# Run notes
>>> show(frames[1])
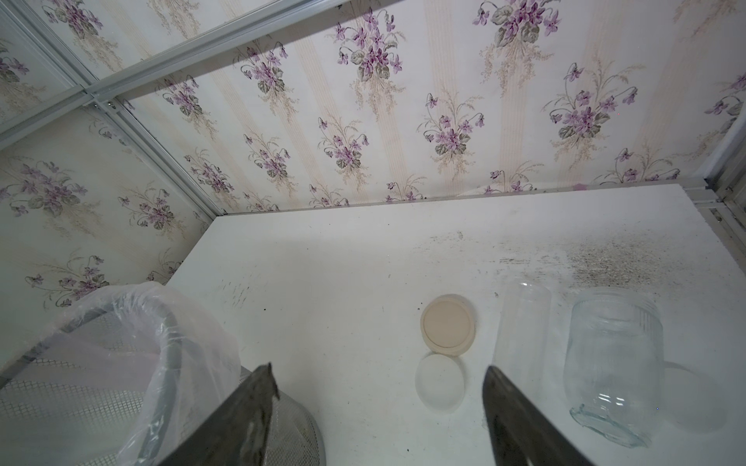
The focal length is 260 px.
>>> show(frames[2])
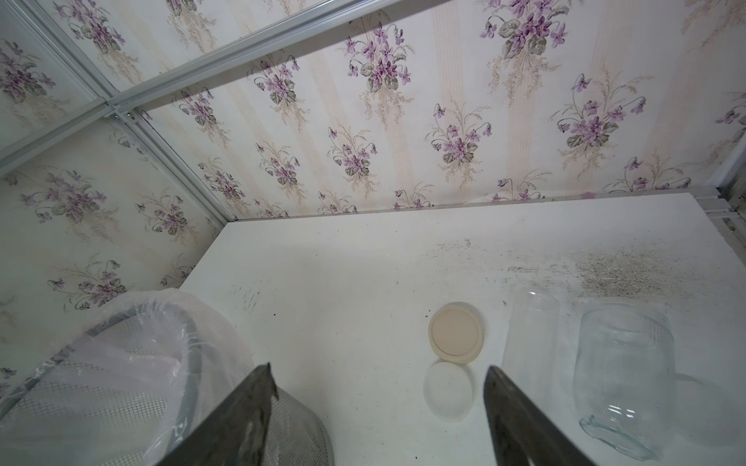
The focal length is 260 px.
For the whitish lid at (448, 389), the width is 2.7in.
